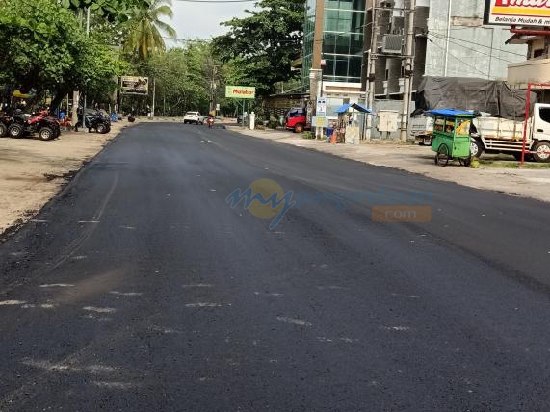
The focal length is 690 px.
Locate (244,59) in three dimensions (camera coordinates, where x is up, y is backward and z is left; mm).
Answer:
(13855, -64078, 2906)

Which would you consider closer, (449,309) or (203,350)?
(203,350)

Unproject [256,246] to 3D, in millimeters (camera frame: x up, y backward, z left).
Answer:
(-477, -8107, 215)

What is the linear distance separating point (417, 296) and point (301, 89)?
2336 inches

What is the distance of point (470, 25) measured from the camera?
37659mm

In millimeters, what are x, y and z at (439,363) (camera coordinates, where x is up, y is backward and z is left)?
(-1004, -4461, -1054)

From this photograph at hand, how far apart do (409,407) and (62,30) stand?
2982 centimetres

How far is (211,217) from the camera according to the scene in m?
10.3

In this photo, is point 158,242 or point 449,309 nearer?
point 449,309

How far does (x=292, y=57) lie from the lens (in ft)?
209

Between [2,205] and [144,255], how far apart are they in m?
4.65

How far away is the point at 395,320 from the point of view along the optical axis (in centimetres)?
535

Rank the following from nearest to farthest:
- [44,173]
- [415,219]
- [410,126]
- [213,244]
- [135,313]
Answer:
[135,313] → [213,244] → [415,219] → [44,173] → [410,126]

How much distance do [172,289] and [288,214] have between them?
4900 mm

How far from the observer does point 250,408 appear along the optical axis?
12.2ft

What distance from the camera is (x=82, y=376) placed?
4.10m

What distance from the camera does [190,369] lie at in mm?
4245

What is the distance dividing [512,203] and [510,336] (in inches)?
354

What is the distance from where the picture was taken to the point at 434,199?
13435mm

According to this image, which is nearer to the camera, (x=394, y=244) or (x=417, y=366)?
(x=417, y=366)

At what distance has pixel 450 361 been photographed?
4.50 metres

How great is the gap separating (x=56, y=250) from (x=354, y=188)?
28.7 feet

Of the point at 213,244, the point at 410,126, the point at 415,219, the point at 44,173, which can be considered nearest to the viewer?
the point at 213,244
